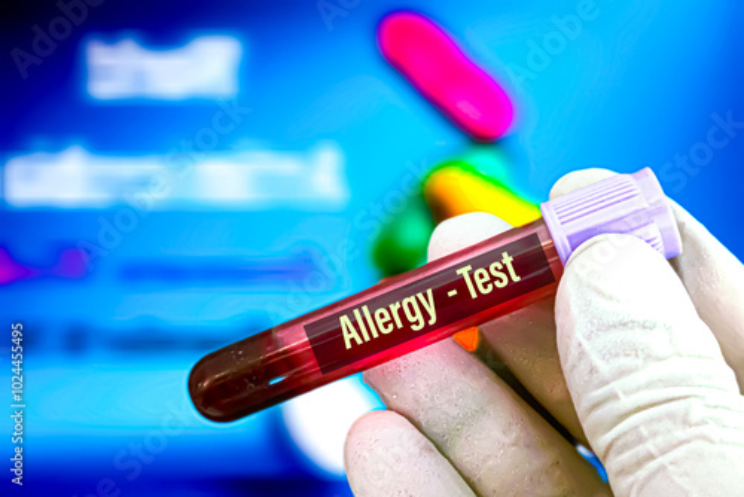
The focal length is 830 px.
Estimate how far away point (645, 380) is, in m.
0.12
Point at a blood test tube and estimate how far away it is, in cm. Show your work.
Pixel: (430, 298)
Endpoints: (194, 401), (662, 200)
Apparent span = √((662 − 194)² + (401 − 200)²) = 509 px
Physical span ≈ 8.0 cm
Depth = focal length × physical span ÷ apparent span = 830 × 8.0 ÷ 509 = 13.0 cm
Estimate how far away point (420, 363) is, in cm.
13.9
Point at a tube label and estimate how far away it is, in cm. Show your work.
Pixel: (430, 302)
Endpoints: (314, 350), (546, 258)
Apparent span = √((546 − 314)² + (350 − 258)²) = 250 px
Physical span ≈ 3.9 cm
Depth = focal length × physical span ÷ apparent span = 830 × 3.9 ÷ 250 = 12.9 cm
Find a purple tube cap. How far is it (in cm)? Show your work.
Pixel: (615, 215)
Endpoints: (543, 216), (673, 213)
Apparent span = √((673 − 543)² + (216 − 213)²) = 130 px
Physical span ≈ 2.0 cm
Depth = focal length × physical span ÷ apparent span = 830 × 2.0 ÷ 130 = 12.8 cm
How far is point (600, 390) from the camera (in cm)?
12.4
